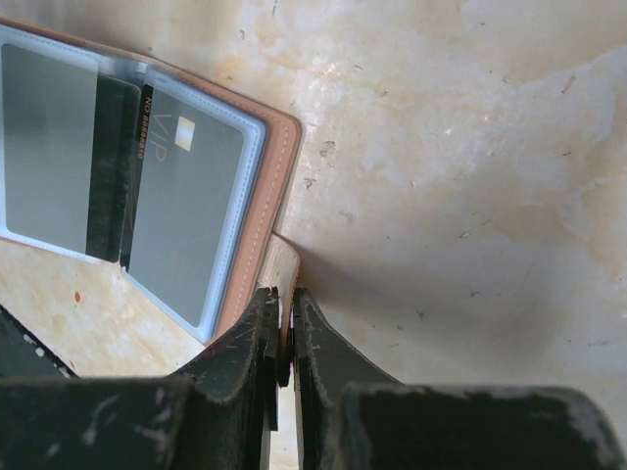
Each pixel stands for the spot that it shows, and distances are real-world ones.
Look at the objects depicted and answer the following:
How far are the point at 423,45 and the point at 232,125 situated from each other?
65mm

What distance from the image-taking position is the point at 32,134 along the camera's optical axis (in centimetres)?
16.6

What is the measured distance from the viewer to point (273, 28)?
5.31 inches

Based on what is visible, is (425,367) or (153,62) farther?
(153,62)

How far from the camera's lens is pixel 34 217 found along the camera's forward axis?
0.605 ft

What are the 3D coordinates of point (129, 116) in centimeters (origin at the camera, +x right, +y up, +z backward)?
(-7.2, 4.6, -16.2)

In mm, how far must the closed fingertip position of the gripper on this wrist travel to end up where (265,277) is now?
14

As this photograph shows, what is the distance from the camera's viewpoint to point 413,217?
0.126 metres

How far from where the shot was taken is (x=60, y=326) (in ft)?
0.876

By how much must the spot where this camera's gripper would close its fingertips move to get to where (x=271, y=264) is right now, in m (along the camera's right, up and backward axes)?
(-0.006, 0.011, -0.007)

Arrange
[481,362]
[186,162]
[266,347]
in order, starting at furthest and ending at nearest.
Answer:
[186,162] → [481,362] → [266,347]

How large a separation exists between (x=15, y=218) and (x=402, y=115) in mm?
175

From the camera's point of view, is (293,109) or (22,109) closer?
(293,109)

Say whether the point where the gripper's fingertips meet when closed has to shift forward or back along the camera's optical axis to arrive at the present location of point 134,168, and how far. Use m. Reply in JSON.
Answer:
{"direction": "forward", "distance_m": 0.023}

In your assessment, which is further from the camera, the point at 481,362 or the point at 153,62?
the point at 153,62

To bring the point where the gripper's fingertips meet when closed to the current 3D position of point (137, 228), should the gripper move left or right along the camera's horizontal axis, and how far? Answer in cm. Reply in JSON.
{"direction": "left", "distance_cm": 6.6}

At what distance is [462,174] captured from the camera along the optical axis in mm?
116

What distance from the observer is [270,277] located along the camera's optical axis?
0.157 m

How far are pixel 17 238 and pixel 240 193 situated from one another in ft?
0.404

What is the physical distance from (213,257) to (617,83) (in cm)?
13.1

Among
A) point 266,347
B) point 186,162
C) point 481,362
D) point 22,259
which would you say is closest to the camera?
point 266,347

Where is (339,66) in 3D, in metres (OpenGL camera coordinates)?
(0.008, 0.050, -0.127)

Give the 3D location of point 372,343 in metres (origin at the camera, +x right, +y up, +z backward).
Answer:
(0.020, -0.037, -0.144)

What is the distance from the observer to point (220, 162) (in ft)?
0.485

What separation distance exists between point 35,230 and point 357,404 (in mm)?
203

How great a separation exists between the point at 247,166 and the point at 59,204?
9.6 centimetres

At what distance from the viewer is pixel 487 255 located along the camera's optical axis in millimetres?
117
